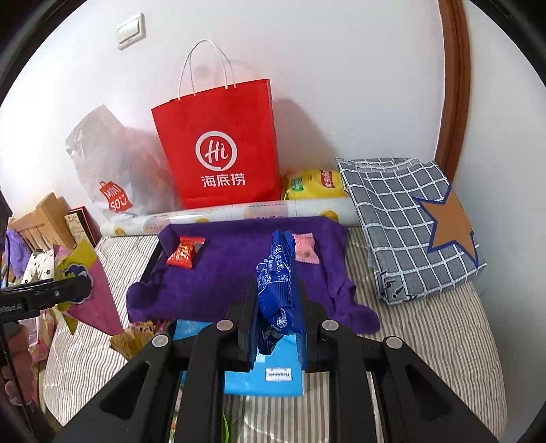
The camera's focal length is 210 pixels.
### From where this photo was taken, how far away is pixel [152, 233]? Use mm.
430 mm, roughly.

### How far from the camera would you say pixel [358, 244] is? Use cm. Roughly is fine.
The camera is 38 cm from pixel [358, 244].

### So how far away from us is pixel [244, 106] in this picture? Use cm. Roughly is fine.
About 30 cm from the camera.

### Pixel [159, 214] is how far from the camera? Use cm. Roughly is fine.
Close to 42 cm.

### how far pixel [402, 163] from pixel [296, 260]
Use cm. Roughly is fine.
Somewhere around 35 cm.

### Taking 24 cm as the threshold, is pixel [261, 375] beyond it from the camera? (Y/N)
N

